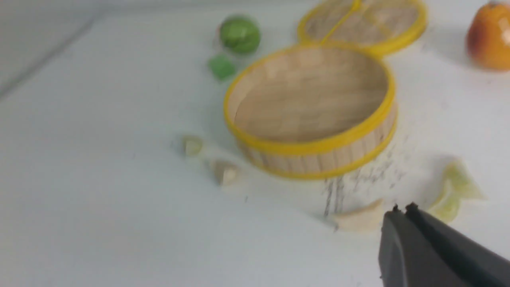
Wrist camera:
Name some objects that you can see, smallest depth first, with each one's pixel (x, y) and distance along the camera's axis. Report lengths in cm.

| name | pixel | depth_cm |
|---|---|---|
| small beige block | [367, 218] | 36.9 |
| orange pumpkin | [488, 38] | 44.7 |
| round wooden bowl | [308, 111] | 48.8 |
| small beige block | [225, 172] | 49.2 |
| small beige block | [193, 145] | 55.2 |
| round wooden bowl | [379, 28] | 57.7 |
| small pale green block | [220, 65] | 62.9 |
| green ball | [240, 34] | 64.0 |

